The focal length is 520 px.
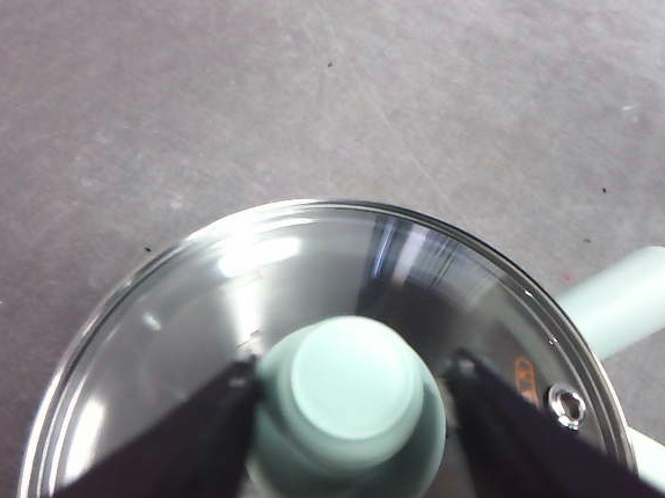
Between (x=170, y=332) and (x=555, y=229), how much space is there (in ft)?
0.949

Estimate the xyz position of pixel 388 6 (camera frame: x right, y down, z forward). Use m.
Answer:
(0.054, -0.233, 0.500)

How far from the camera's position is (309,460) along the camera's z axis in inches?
4.18

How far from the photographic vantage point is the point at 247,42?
460mm

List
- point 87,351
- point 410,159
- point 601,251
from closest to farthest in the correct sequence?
point 87,351 → point 601,251 → point 410,159

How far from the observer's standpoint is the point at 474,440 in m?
0.101

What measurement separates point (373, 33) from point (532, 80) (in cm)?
14.8

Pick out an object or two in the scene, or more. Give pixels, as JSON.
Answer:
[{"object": "glass lid", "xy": [324, 264]}]

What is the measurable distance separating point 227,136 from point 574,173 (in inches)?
10.35

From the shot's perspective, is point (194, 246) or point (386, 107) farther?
point (386, 107)

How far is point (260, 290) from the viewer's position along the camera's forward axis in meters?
0.171

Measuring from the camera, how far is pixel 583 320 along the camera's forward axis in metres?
0.195

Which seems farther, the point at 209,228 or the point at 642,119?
the point at 642,119

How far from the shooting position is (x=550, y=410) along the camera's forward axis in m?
0.149

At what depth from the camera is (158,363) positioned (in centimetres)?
15.8

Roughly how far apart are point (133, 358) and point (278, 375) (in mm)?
64

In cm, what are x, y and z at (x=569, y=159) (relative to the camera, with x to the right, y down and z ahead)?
(18.3, -6.9, 39.9)

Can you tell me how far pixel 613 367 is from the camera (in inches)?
12.10
